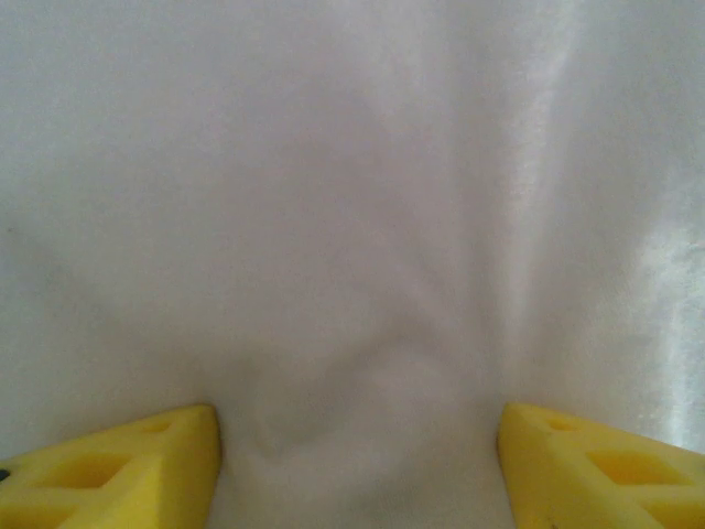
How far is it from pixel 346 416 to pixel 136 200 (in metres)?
0.066

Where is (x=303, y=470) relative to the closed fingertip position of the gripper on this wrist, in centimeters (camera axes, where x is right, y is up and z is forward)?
(-1.2, -1.1, 0.0)

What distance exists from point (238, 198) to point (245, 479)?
6.2 centimetres

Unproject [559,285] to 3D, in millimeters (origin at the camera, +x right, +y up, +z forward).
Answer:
(49, -6, 104)

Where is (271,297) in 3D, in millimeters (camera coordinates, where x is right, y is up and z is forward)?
(-19, -8, 98)

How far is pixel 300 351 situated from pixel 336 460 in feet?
0.084

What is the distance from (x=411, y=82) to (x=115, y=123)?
6.7 cm

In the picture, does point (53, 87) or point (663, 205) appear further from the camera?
point (663, 205)

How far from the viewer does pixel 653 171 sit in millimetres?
113

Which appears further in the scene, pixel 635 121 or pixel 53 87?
pixel 635 121

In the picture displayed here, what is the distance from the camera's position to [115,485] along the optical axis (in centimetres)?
6.0

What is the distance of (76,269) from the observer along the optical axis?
3.57 inches

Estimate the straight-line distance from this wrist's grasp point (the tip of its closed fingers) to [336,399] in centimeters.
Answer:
0.7

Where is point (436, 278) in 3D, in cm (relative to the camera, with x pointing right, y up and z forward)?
(1.8, -0.4, 9.9)

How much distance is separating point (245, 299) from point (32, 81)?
0.201ft

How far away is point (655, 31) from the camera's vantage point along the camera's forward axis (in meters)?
0.115

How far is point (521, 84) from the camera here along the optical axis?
0.340ft

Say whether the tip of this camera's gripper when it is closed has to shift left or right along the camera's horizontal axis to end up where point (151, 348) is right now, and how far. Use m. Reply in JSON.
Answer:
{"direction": "left", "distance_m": 0.046}

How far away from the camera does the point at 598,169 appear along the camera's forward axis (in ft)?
0.361

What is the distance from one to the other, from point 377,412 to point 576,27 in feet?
0.348

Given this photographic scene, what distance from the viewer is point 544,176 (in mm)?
107

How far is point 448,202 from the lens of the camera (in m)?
0.103

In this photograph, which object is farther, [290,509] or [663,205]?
[663,205]

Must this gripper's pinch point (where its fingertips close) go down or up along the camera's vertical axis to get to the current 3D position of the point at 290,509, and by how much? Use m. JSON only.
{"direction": "down", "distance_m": 0.018}

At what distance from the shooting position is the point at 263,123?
0.096 metres
